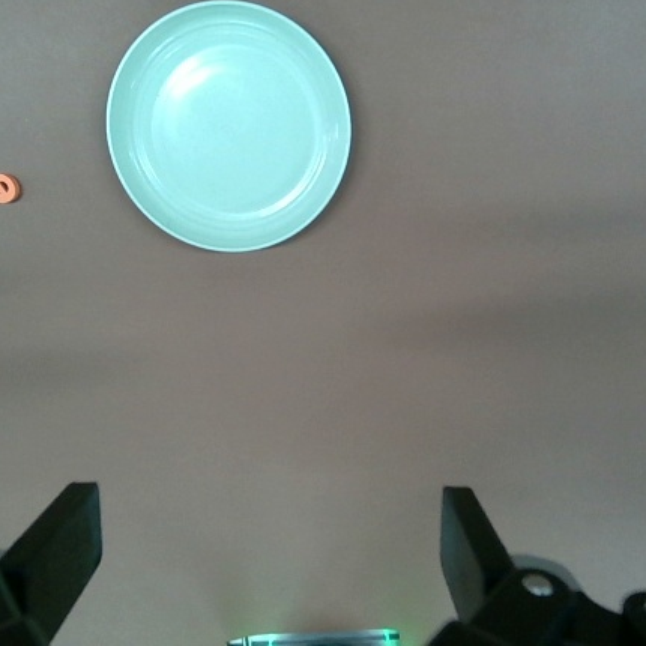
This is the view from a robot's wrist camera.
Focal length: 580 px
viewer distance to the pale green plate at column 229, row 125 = 49.1 cm
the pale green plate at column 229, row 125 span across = 20.1 cm
